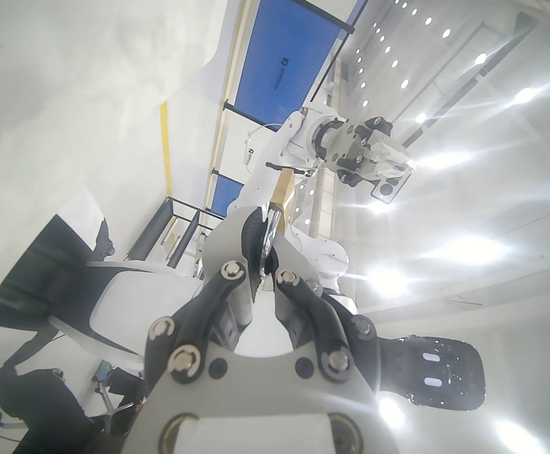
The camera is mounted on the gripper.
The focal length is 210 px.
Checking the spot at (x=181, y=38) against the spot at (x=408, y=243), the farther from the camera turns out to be the spot at (x=408, y=243).
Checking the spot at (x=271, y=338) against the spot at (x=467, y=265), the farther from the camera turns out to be the spot at (x=467, y=265).
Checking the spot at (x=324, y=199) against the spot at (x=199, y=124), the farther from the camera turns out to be the spot at (x=324, y=199).
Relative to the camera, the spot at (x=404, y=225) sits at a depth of 4.07 m.
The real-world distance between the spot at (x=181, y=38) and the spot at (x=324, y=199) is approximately 6.47 m.
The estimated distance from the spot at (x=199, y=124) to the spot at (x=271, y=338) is 2.65 m.
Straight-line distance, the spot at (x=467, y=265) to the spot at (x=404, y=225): 1.40 m.
